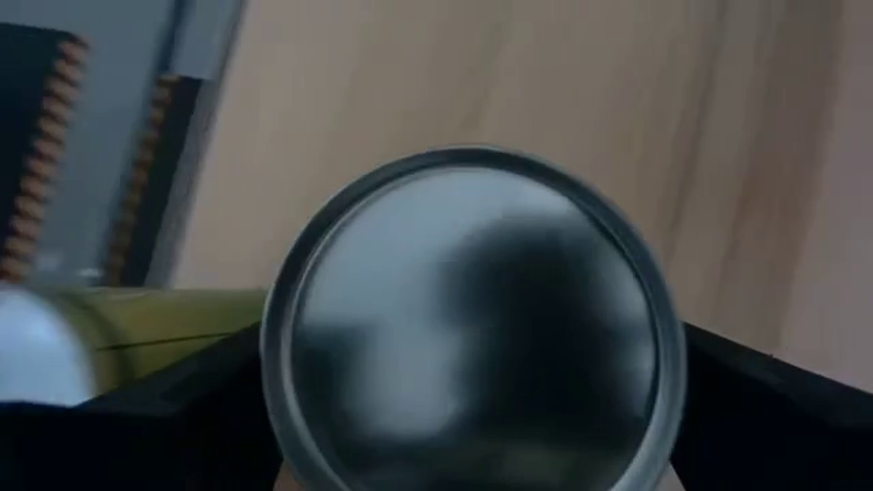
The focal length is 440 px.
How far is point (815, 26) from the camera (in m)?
0.186
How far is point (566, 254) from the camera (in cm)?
7.2
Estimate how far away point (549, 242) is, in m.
0.072
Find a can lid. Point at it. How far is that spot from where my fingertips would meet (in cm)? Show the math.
Where the fingertips would meet: pixel (480, 327), depth ~ 11.0 cm
Can lid: pixel (474, 345), depth ~ 7.1 cm
Ahead = object depth - fingertip depth = 7.1 - 11.0 = -3.9 cm
Right of the fingertips ~ -0.5 cm
Down from the fingertips ~ -0.4 cm
Straight-line distance = sqrt(ahead**2 + right**2 + down**2) = sqrt((-3.9)**2 + (-0.5)**2 + (-0.4)**2) = 4.0 cm
